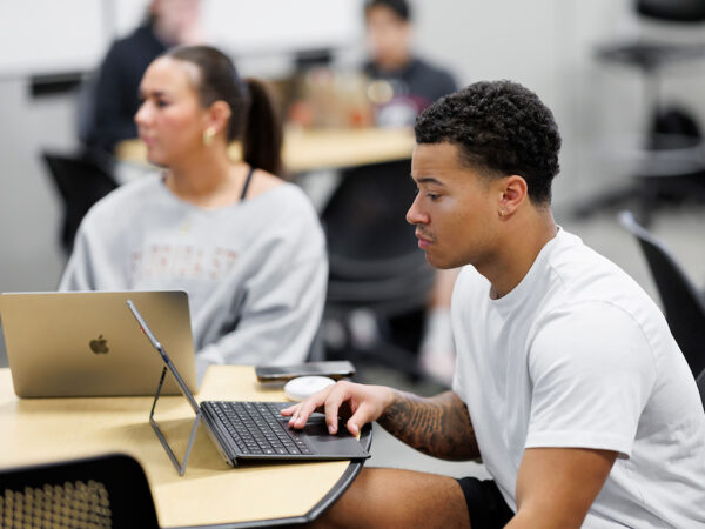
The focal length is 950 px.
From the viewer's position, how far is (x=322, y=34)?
507 centimetres

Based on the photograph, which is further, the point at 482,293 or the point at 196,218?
the point at 196,218

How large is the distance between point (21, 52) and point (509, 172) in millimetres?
3114

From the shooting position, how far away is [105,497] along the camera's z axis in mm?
1014

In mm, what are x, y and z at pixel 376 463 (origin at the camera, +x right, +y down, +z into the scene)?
(71, 586, 2793)

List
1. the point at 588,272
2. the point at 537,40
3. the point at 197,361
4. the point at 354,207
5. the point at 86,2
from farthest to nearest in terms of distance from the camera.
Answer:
the point at 537,40
the point at 86,2
the point at 354,207
the point at 197,361
the point at 588,272

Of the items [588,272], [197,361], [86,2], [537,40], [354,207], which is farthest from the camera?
[537,40]

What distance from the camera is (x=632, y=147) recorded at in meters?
5.96

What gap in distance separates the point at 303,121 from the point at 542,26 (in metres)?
2.01

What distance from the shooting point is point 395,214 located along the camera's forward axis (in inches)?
127

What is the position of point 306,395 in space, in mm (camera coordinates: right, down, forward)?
(-80, 225, 1628)

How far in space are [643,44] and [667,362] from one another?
14.9ft

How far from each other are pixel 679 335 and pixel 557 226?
63 cm

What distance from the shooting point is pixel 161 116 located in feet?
7.40

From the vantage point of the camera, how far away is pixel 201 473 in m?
1.36

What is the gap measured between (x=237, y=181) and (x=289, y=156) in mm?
1445

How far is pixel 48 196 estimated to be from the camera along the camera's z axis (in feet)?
14.0

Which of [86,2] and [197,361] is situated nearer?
[197,361]

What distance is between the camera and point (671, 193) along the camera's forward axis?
5793 millimetres

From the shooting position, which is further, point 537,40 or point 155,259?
point 537,40

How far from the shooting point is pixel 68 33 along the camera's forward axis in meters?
4.09

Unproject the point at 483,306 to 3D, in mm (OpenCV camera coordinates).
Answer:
(212, 67, 1534)

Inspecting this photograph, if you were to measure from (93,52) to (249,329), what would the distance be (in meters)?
2.55
